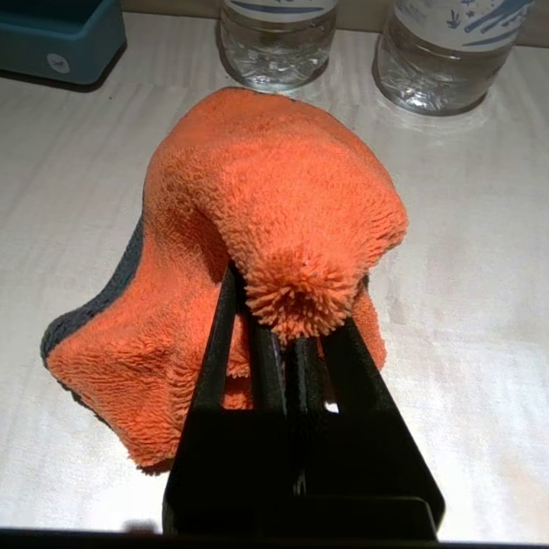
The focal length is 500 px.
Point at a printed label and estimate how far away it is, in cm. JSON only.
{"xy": [468, 25], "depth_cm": 22.0}
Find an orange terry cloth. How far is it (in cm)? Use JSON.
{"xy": [271, 197], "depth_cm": 11.0}
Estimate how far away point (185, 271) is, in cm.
14.3
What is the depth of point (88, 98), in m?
0.276
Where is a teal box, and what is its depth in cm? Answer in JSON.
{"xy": [48, 39], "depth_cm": 25.2}
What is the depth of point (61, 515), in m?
0.168
